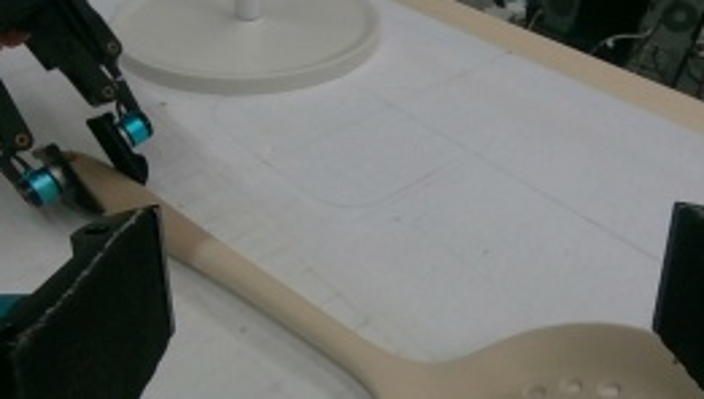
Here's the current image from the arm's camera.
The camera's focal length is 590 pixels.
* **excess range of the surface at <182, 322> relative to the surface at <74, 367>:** 17.6 cm
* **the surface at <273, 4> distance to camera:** 48.7 cm
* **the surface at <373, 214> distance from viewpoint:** 30.1 cm
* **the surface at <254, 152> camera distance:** 34.1 cm
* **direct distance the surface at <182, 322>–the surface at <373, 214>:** 10.9 cm
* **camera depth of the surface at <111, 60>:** 28.6 cm
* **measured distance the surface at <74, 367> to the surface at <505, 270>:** 23.0 cm
